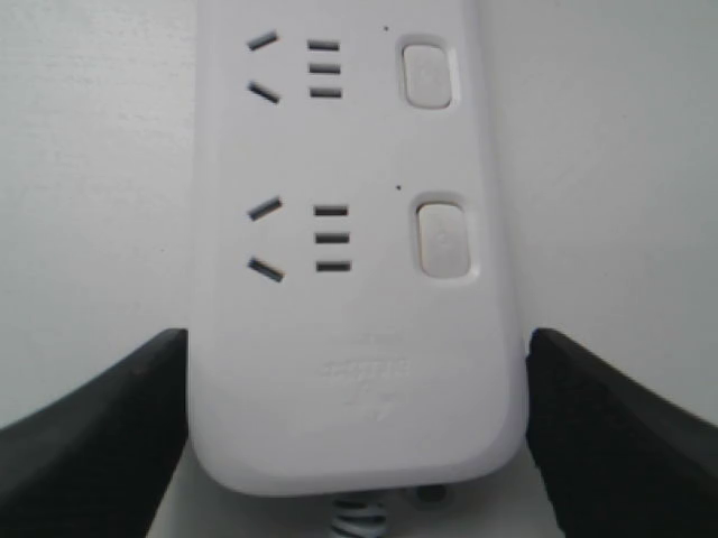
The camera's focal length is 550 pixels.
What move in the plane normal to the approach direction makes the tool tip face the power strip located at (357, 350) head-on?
Left 0.1 inches / up 0.5 inches
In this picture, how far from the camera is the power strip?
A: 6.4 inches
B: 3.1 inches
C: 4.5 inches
C
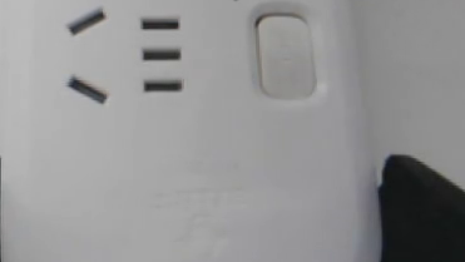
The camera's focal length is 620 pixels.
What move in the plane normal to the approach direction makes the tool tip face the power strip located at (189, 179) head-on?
Left 0.1 inches / up 0.4 inches
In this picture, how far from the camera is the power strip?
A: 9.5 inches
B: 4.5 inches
B
